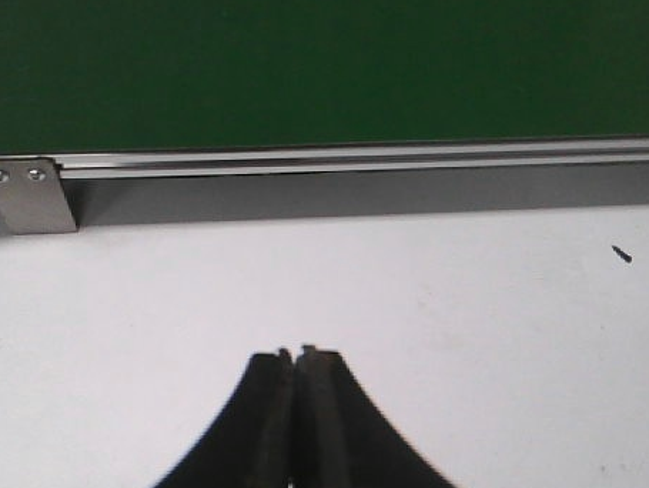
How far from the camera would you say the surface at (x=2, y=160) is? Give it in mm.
The surface at (x=2, y=160) sits about 305mm away.
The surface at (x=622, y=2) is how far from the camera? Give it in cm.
Close to 39.9cm.
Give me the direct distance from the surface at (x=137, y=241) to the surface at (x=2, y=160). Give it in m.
About 0.085m.
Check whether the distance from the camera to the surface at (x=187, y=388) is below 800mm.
yes
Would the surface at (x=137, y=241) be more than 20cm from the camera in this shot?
yes
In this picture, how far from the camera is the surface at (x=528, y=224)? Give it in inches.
Roughly 16.0in from the viewpoint.
